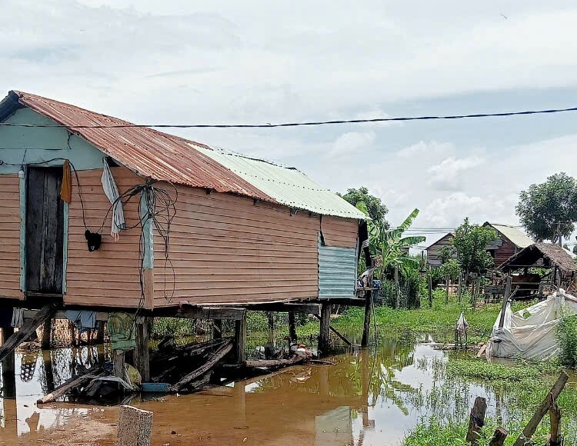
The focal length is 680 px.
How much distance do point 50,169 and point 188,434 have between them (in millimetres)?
5722

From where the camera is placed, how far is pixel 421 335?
79.6ft

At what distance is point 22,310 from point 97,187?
385 cm

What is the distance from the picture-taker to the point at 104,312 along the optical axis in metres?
12.6

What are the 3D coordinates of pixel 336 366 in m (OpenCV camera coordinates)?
(1.28, 3.84, 18.10)

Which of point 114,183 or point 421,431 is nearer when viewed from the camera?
point 421,431

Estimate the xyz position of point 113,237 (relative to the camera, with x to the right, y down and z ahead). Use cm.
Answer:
(-313, 27, 1203)

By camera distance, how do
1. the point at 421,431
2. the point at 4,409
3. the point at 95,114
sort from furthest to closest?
the point at 95,114
the point at 4,409
the point at 421,431

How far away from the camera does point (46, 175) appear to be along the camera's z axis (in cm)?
1275

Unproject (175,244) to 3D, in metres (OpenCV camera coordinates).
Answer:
(-2.09, 0.41, 12.50)

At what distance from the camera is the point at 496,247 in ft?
149

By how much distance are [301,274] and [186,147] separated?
453 cm

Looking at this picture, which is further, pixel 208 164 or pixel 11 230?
pixel 208 164

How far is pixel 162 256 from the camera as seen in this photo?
39.9ft

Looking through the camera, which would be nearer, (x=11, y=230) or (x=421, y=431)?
(x=421, y=431)

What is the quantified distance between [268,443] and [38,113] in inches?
277

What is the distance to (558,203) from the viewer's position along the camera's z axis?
170 ft

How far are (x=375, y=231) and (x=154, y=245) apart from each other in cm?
1705

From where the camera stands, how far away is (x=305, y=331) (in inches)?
945

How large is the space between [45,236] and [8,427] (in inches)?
143

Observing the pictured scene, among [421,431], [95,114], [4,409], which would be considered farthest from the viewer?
[95,114]

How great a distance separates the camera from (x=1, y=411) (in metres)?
11.6

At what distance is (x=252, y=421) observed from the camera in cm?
1164
